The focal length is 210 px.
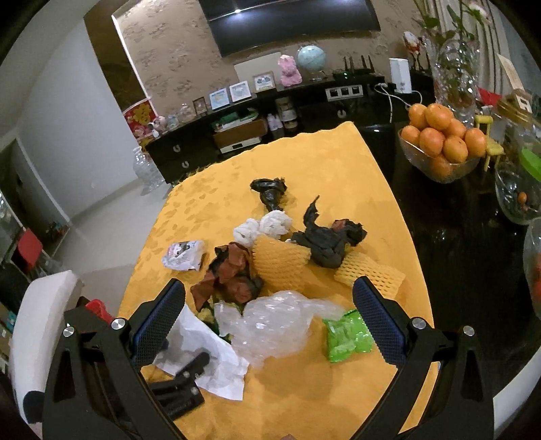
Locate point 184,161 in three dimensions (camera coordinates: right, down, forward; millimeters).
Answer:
(-606, -435, 1363)

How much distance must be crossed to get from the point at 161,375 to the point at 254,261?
21.1cm

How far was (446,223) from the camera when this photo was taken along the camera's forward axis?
226 millimetres

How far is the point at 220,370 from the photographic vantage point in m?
0.19

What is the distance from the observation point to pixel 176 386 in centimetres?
13.8

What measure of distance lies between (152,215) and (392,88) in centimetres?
186.9

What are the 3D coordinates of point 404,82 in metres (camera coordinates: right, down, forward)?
(0.838, -0.868, 0.866)

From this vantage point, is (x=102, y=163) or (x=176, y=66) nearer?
(x=176, y=66)

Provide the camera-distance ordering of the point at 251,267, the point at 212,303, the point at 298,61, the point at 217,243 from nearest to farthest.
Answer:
the point at 212,303 < the point at 251,267 < the point at 217,243 < the point at 298,61

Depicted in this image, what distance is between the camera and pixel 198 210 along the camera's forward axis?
0.44m

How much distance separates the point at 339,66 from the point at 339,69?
25 millimetres

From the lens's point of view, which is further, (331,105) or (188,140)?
(188,140)

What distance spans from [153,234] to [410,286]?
50.1cm

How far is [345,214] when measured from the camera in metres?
0.31

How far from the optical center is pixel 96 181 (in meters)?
1.95

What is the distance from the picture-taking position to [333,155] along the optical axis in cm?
44.0

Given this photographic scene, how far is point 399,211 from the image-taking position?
267 mm
